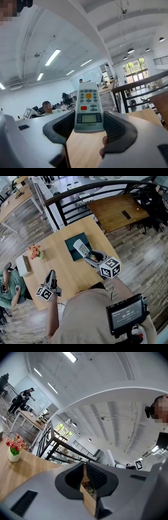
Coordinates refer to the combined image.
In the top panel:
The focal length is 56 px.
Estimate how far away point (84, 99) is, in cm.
11.4
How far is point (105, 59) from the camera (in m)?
5.03
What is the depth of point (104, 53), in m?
2.26
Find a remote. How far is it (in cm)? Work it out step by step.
Pixel: (89, 106)
Opposite edges: (75, 107), (102, 107)
Span in pixels = 102 − 75 = 27 px
Real span ≈ 5.1 cm
Distance = focal length × real span / span in pixels = 56 × 5.1 / 27 = 10.6 cm
